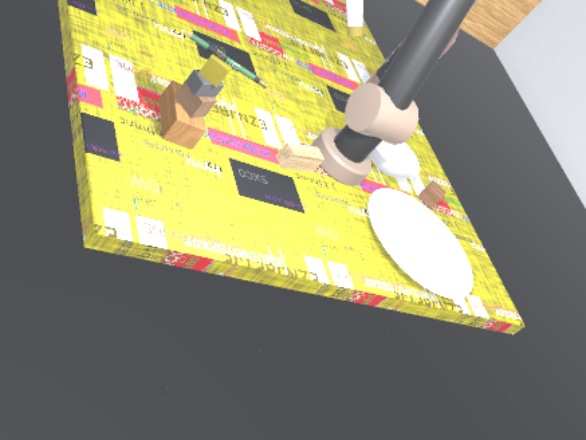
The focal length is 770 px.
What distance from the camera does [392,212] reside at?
1281 millimetres

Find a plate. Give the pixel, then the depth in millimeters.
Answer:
(420, 243), 1275 millimeters

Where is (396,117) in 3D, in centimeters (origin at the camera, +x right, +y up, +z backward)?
(16.0, 15.9, -118.6)

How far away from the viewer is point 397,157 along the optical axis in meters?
1.412

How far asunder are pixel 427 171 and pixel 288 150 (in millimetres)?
421

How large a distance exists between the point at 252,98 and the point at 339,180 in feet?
0.642

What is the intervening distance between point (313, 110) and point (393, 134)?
0.667 ft

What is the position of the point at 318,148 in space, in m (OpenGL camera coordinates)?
(0.041, 0.114, -1.209)

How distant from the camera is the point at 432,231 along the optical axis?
1323 mm

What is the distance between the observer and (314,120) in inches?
52.63

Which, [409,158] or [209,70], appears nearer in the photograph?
[209,70]

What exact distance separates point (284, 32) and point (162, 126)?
1.786ft

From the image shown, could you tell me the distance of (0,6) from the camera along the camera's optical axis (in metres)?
2.379

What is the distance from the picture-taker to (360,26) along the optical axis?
139.2 cm

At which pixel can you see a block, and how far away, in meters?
(179, 120), 1.009 meters

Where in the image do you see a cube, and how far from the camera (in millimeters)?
(215, 70), 995 millimeters

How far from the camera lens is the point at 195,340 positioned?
78.63 inches

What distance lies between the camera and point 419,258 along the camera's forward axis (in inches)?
48.87
